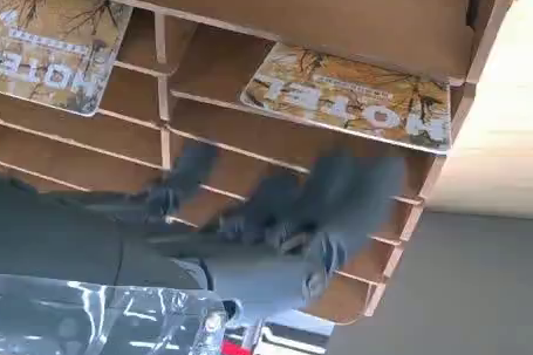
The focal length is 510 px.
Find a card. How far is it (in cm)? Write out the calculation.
Location: (349, 97)
Edges: (255, 73), (449, 119)
Size in pixels = √((449 − 255)² + (119 − 73)²) = 199 px
Actual size ≈ 5.5 cm
Depth = focal length × actual size / size in pixels = 510 × 5.5 / 199 = 14.1 cm
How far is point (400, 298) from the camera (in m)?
0.382
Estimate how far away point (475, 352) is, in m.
0.333
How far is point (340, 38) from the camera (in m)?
0.159
